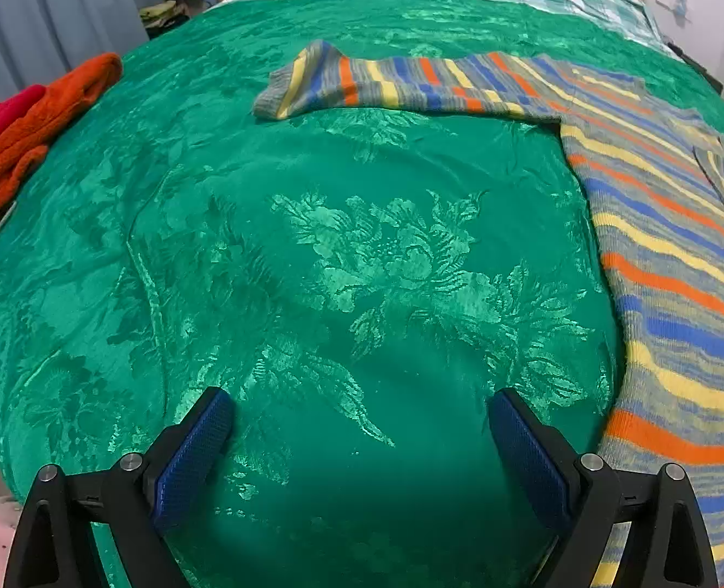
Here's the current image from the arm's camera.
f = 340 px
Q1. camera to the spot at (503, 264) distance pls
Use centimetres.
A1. Approximately 13.1 cm.

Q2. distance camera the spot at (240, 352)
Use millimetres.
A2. Approximately 120 mm.

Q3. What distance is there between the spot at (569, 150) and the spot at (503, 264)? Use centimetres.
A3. Approximately 11.6 cm.

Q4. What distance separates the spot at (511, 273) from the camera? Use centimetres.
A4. Approximately 12.9 cm.

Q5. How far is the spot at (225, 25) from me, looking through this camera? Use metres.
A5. Approximately 0.547 m.

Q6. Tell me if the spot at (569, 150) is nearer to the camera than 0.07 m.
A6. Nope.

